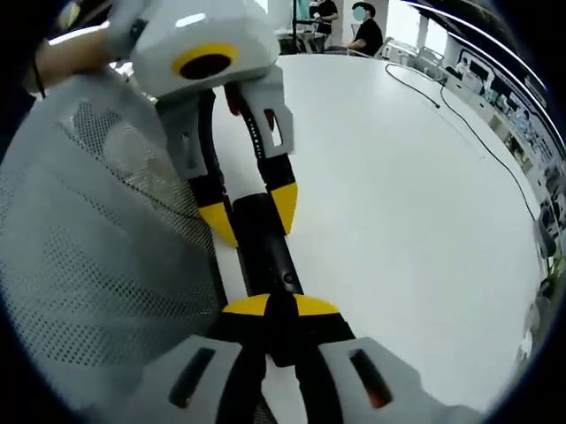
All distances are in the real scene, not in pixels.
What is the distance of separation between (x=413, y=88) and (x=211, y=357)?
2.401 feet

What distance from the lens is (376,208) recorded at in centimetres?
17.7

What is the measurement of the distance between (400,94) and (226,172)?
478mm

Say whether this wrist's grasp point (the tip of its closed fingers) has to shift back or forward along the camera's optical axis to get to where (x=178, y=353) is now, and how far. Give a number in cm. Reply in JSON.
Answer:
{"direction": "back", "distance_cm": 8.5}

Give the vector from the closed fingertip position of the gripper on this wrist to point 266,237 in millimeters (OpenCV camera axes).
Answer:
(-23, -35, 18)

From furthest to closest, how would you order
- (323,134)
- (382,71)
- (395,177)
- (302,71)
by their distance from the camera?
1. (382,71)
2. (302,71)
3. (323,134)
4. (395,177)

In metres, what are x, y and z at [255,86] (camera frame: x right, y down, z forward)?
(-0.017, -0.079, 0.097)

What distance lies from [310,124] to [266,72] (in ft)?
0.59

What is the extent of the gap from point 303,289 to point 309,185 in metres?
0.11

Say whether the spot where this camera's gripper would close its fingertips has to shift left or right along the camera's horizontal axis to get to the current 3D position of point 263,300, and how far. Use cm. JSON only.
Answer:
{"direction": "left", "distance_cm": 2.1}

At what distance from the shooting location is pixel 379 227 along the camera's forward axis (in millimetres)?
165

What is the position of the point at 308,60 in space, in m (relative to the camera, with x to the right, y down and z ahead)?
(0.091, -0.521, 0.482)

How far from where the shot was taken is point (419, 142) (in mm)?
236

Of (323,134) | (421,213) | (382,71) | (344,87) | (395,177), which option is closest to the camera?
(421,213)

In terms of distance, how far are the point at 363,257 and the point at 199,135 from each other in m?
0.16

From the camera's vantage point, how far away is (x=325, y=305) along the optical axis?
0.09 m

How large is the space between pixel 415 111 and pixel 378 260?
378mm

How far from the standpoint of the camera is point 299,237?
0.543ft

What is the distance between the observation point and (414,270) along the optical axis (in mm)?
139

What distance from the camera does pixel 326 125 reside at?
0.824 ft

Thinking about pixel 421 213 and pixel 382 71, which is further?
pixel 382 71

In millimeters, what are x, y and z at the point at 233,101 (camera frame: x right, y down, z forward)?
(-33, -76, 109)

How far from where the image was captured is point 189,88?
75 mm

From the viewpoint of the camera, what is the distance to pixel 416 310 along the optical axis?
0.12m

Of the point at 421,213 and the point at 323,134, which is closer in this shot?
the point at 421,213

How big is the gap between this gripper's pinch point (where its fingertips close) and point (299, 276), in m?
0.02

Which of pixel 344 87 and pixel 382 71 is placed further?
pixel 382 71
